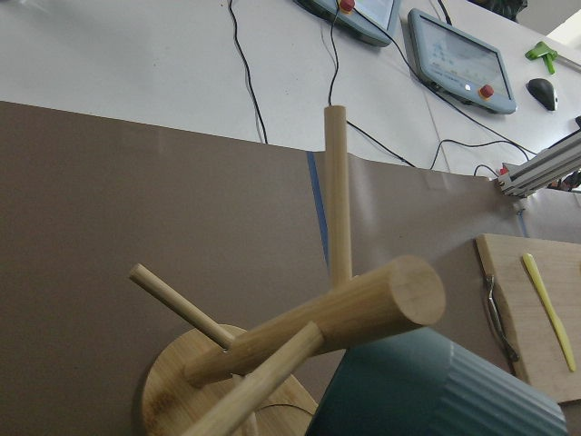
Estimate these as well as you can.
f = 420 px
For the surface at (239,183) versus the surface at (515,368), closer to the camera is the surface at (239,183).
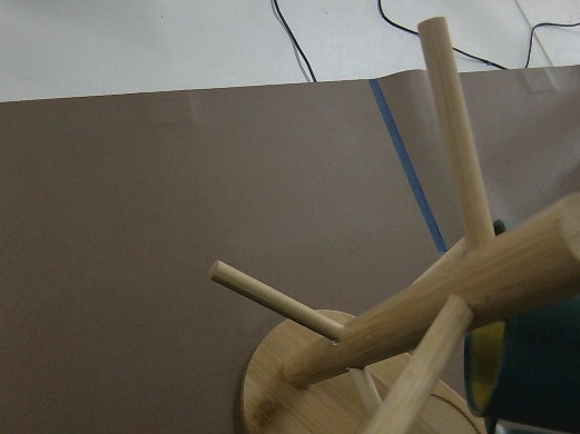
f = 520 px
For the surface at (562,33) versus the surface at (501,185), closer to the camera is the surface at (501,185).
